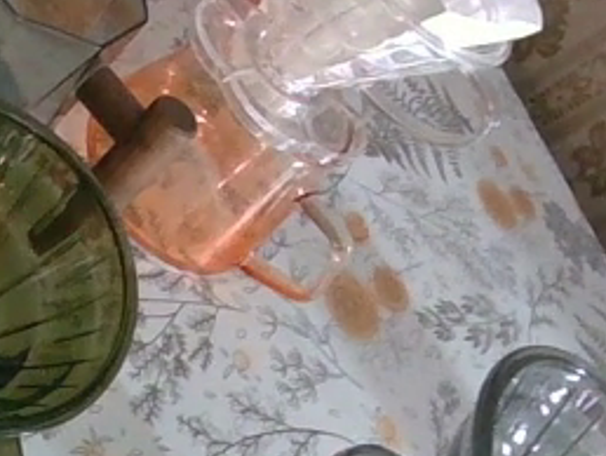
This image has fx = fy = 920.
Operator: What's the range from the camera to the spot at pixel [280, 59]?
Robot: about 36.6 cm
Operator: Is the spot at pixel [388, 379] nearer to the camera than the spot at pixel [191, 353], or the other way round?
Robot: the spot at pixel [191, 353]
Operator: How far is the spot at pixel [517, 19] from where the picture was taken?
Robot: about 35.2 cm
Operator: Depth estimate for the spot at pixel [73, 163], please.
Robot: about 28.7 cm
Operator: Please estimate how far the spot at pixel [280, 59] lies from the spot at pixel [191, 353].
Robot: about 13.3 cm
